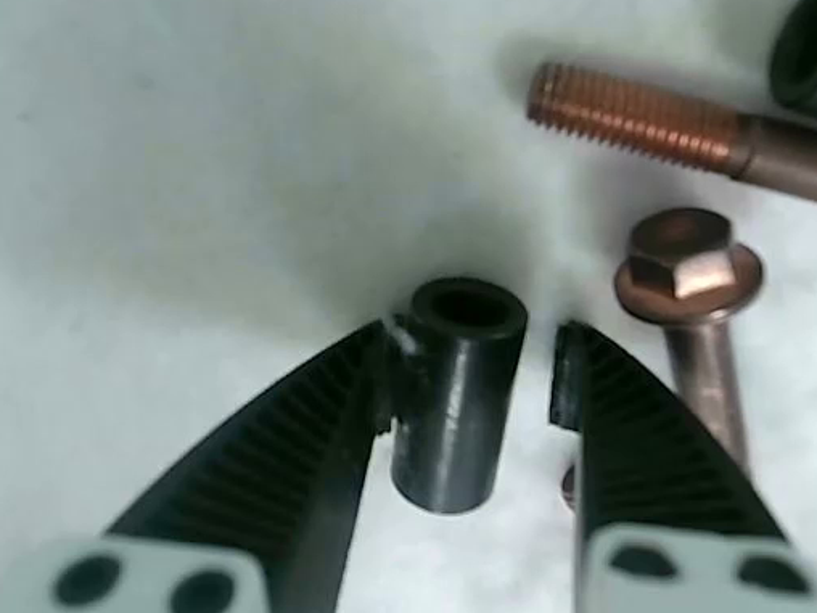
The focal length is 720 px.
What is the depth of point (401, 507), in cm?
14.0
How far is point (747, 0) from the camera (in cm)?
9.8
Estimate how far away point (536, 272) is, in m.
0.118
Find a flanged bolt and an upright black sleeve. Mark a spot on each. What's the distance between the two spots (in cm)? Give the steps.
Flanged bolt: at (693, 282), depth ~ 10.0 cm
Upright black sleeve: at (460, 401), depth ~ 11.1 cm
Difference across the image ~ 3.7 cm
Depth difference = 11.1 - 10.0 = 1.1 cm
Total distance = sqrt(difference across the image**2 + depth difference**2) = sqrt(3.7**2 + 1.1**2) = 3.9 cm
